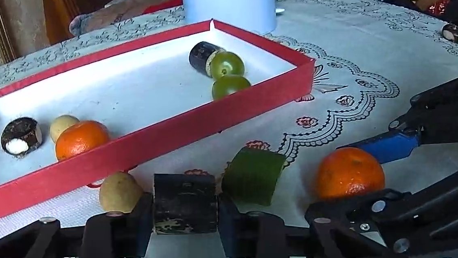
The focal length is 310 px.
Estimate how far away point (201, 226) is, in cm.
14.6
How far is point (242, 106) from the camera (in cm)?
24.0
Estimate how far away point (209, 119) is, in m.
0.23
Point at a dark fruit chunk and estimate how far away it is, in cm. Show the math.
Position in the image: (186, 202)
Opposite edges: (185, 174), (185, 233)
Size in the image = 233 − 174 = 59 px
True size ≈ 3.0 cm
Distance from the camera = focal length × true size / size in the image = 310 × 3.0 / 59 = 15.8 cm
